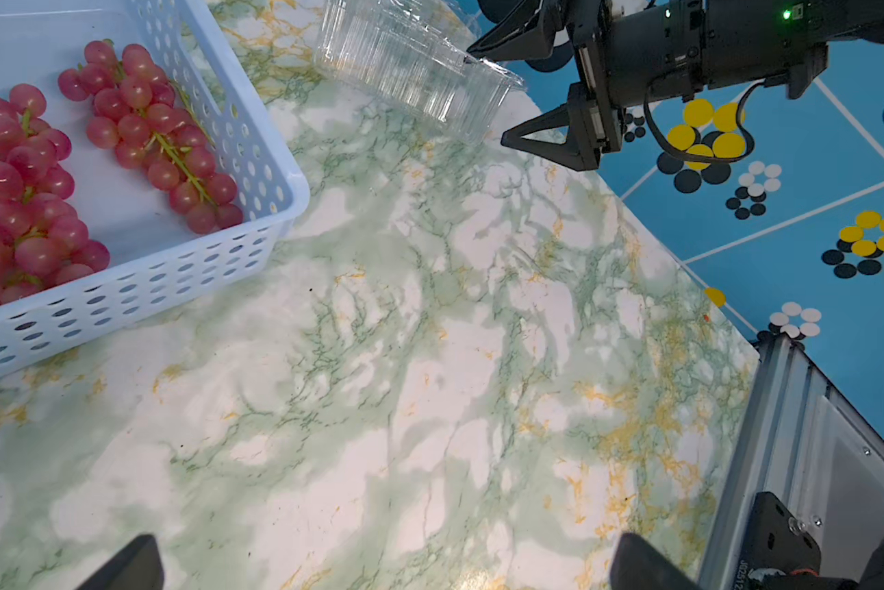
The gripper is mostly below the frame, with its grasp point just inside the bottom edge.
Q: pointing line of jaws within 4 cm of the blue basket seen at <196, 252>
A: nope
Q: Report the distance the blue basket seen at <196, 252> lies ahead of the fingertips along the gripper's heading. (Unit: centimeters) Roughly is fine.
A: The remaining forward travel before the fingers are even with the blue basket seen at <196, 252> is 15 cm.
